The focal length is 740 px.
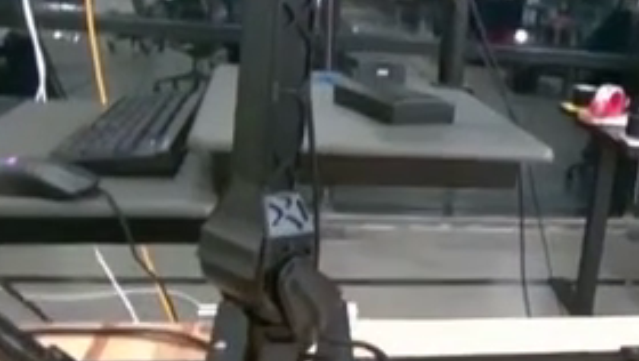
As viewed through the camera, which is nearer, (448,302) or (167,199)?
(167,199)

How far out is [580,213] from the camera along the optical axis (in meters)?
3.484

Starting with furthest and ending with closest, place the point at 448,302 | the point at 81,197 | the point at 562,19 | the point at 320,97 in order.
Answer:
the point at 562,19 → the point at 448,302 → the point at 320,97 → the point at 81,197

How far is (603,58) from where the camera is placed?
11.383 feet

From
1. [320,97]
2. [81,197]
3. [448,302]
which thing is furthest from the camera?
[448,302]

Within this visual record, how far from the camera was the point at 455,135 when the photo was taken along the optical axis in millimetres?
990

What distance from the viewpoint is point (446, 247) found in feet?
10.550

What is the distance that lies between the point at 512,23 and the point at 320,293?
3.129m

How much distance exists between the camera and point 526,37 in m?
3.470

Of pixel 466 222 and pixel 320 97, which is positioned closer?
pixel 320 97

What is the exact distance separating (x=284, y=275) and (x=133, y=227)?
37.7 cm

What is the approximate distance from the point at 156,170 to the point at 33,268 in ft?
6.357

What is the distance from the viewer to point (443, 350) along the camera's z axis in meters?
0.677

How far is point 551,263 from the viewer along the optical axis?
3.064 meters

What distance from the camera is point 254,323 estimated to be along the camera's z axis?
59.7cm

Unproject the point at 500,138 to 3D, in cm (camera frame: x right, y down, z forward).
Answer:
(24.4, -5.9, 98.8)

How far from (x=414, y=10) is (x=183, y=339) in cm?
278.1

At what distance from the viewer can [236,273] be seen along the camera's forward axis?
0.567m

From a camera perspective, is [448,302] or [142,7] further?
[142,7]

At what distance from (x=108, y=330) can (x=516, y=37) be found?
3083mm

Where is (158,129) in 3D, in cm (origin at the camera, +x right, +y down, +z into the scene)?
(-21.2, -6.7, 110.5)

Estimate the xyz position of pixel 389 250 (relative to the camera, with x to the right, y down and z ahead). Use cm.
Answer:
(29.8, 29.5, 317.2)

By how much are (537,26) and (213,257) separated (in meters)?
3.187
